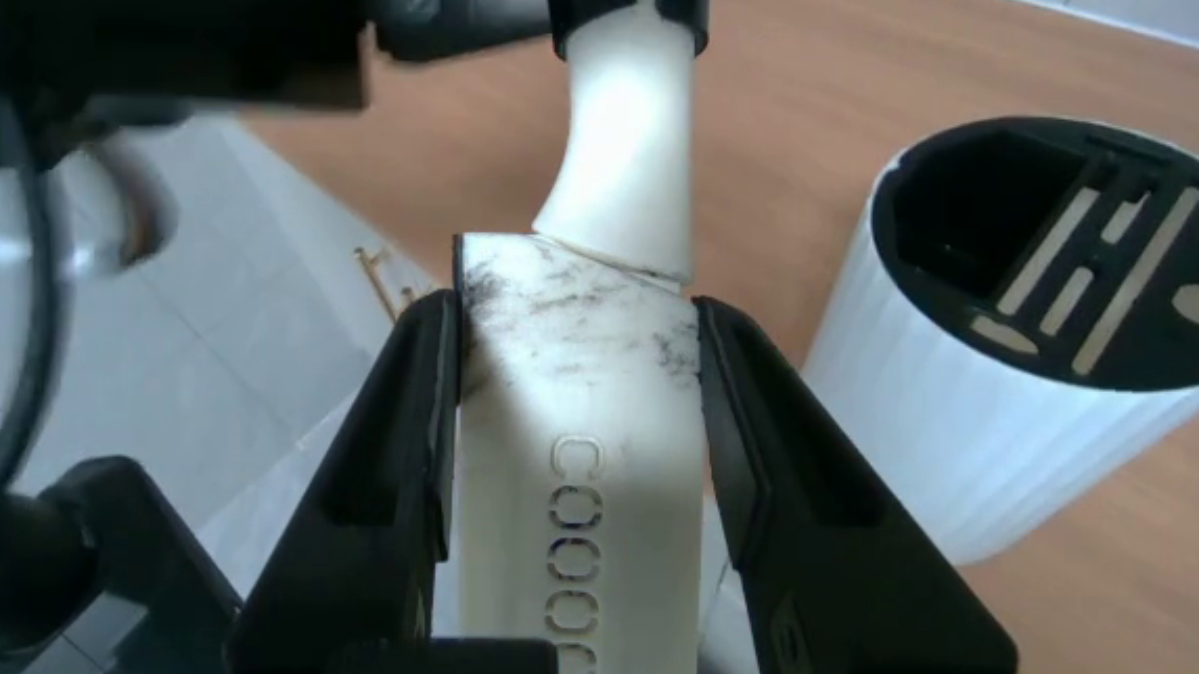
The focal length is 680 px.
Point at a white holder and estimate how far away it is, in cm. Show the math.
Position in the image: (992, 421)
Endpoints: (914, 146), (1133, 455)
Span in the image = sqrt((1133 - 914)^2 + (455 - 146)^2) = 379 px
Real span ≈ 15.6 cm
Depth = focal length * real span / span in the image = 680 * 15.6 / 379 = 28.0 cm
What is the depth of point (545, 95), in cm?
75.5
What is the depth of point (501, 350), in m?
0.15
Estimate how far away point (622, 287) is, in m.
0.15
